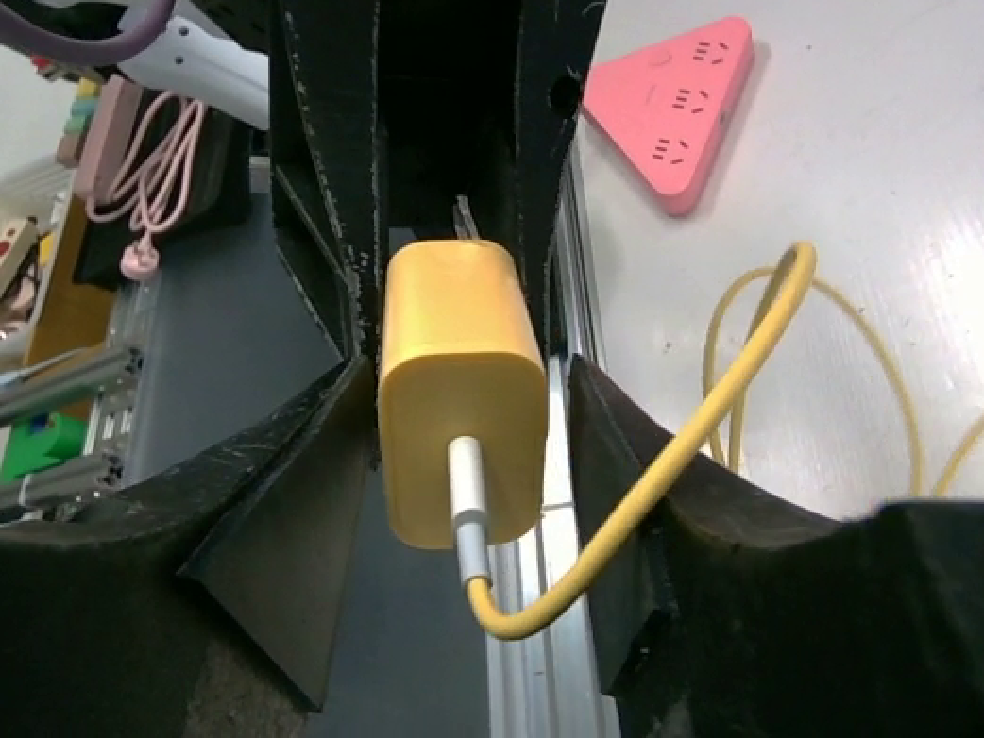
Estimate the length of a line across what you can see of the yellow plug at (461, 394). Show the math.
Actual size ≈ 2.7 cm
Opposite edges: (378, 394), (546, 394)
Size in pixels = 546 − 378 = 168 px
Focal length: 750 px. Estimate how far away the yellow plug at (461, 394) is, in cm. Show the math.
Depth = focal length × actual size / size in pixels = 750 × 2.7 / 168 = 12.1 cm
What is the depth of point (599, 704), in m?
0.096
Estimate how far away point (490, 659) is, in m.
0.469
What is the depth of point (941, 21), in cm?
48.7
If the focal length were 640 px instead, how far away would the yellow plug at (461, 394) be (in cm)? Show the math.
Depth = focal length × actual size / size in pixels = 640 × 2.7 / 168 = 10.3 cm
